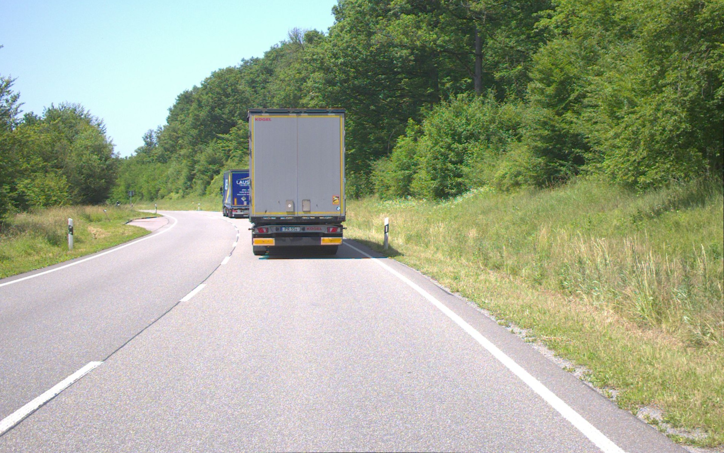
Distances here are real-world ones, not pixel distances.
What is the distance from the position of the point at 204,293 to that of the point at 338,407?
491 inches

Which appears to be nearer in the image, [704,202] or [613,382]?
[613,382]

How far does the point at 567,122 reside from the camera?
155ft

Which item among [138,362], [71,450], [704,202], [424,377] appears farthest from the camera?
[704,202]

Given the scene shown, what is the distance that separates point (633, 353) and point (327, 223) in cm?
2376

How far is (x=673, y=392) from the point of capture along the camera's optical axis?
10.2 metres

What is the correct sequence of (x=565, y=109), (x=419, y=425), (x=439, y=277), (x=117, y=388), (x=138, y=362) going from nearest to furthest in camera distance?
(x=419, y=425), (x=117, y=388), (x=138, y=362), (x=439, y=277), (x=565, y=109)

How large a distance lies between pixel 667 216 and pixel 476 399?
63.4 feet

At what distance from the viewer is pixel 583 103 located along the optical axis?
4014 cm

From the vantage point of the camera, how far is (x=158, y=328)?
1572cm

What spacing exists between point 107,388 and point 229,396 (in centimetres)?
111

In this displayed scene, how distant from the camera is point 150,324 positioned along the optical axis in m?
16.6

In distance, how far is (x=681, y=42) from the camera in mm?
31411

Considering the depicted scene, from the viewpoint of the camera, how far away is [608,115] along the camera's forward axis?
39.7 m

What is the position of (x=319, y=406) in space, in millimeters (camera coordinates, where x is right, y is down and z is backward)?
(-304, 1383, -9736)

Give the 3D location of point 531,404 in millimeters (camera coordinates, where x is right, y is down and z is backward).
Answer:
(1307, 1385, -9853)

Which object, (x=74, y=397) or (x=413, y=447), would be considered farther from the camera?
(x=74, y=397)

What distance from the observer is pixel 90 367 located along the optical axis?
1217cm

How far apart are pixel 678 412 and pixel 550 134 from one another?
39.6 m

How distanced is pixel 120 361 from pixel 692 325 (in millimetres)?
7043

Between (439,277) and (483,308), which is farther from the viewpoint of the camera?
(439,277)

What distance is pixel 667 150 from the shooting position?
2849cm

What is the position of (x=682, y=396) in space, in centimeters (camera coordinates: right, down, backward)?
(254, 136, -1016)
